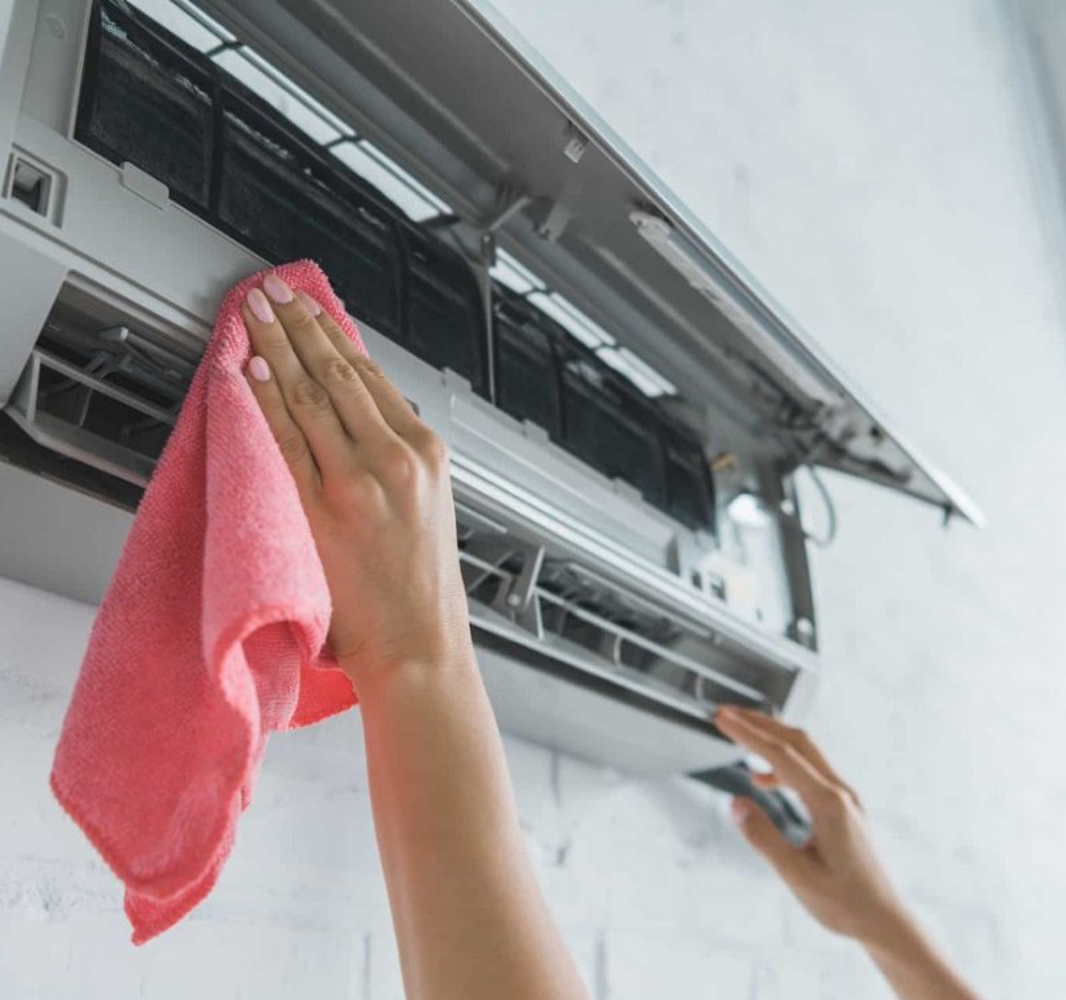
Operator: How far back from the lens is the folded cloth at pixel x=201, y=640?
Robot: 83.5 cm
